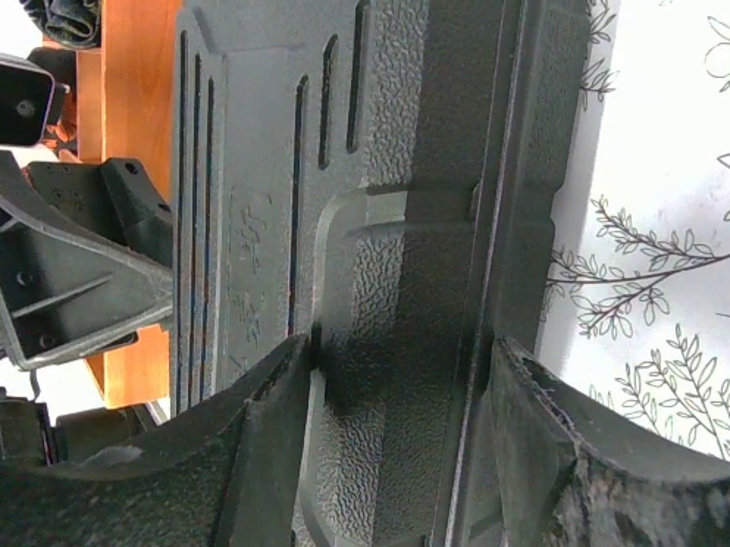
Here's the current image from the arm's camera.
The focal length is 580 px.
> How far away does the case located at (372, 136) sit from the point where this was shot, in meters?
Approximately 0.123 meters.
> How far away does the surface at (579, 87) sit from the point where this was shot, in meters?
Approximately 0.150 meters.
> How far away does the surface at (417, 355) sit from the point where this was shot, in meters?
Approximately 0.129 meters.
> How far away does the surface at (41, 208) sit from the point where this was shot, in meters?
Approximately 0.254 meters.
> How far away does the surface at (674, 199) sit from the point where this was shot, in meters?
Approximately 0.132 meters.
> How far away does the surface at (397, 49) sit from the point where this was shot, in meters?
Approximately 0.118 meters.
